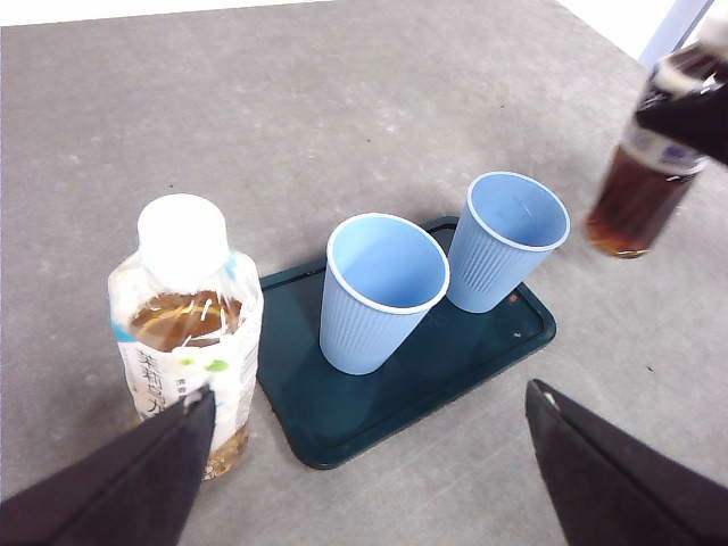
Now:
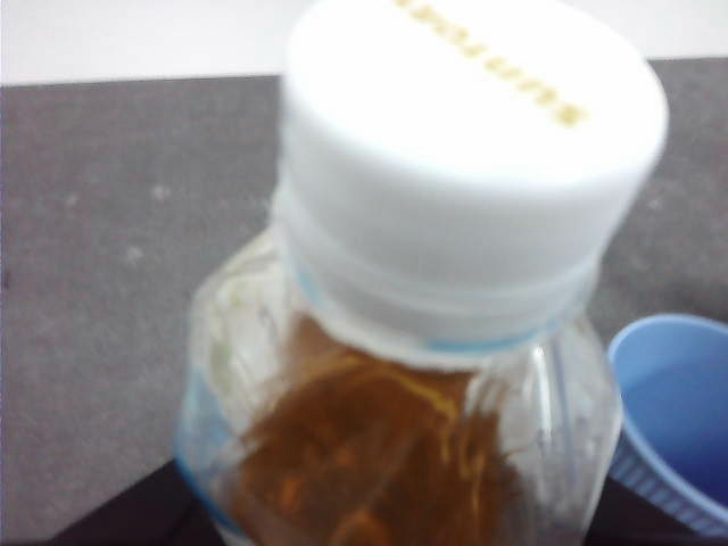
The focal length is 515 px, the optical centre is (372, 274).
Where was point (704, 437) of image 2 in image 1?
[395, 279]
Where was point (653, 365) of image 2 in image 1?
[361, 244]
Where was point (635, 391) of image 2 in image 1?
[356, 260]
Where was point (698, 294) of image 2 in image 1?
[416, 192]
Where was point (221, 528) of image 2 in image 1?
on the gripper
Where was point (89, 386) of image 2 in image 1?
out of view
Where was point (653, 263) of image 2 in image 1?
[388, 174]
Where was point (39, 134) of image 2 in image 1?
out of view
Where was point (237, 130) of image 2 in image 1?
[25, 88]
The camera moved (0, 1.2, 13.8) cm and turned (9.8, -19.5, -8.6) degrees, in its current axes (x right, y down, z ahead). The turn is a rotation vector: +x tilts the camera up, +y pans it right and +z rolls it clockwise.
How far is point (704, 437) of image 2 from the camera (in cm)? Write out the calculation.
Same point in image 1: (395, 279)
Lens distortion: small
With the camera's turn undone = (395, 279) rotated by (-9.8, 19.5, 8.6) degrees = (574, 390)
Parallax in x = 574 − 704 = -130 px
Pixels from centre = 574 − 372 = 202 px
Depth = (focal length × move right − pixels from centre × move ahead) / parallax = (515 × 0 − 202 × 13.8) / (-130) = (0 − 2787.6) / (-130) = -2787.6 / (-130) = 21.4 cm
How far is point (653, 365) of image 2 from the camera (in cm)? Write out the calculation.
Same point in image 1: (361, 244)
Lens distortion: small
With the camera's turn undone = (361, 244) rotated by (-9.8, 19.5, 8.6) degrees = (540, 346)
Parallax in x = 540 − 653 = -113 px
Pixels from centre = 540 − 372 = 168 px
Depth = (focal length × move right − pixels from centre × move ahead) / parallax = (515 × 0 − 168 × 13.8) / (-113) = (0 − 2318.4) / (-113) = -2318.4 / (-113) = 20.5 cm
